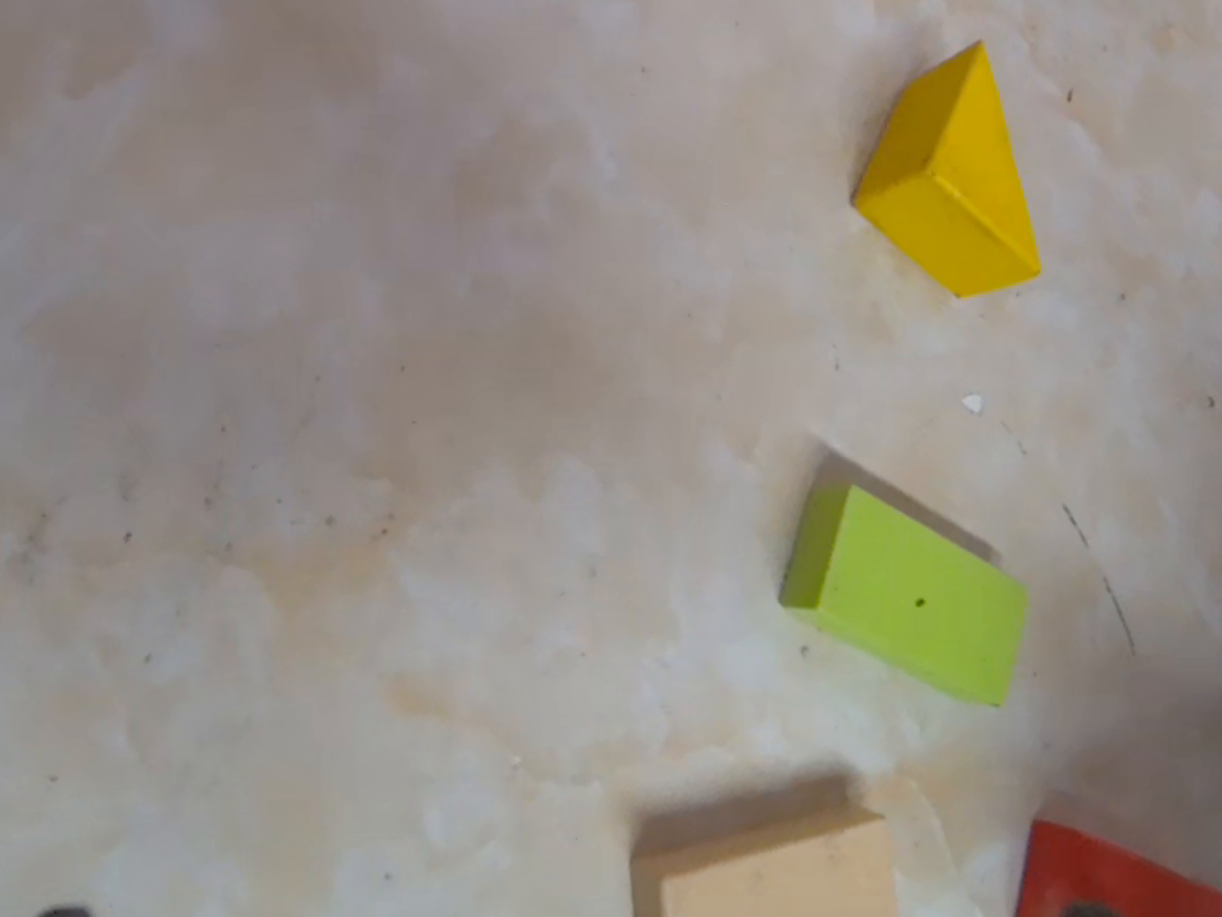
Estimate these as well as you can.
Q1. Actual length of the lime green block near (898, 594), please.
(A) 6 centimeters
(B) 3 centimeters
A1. A

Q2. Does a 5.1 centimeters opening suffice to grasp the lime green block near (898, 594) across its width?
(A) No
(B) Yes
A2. B

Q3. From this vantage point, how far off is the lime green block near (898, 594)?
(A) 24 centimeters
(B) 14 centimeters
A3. A

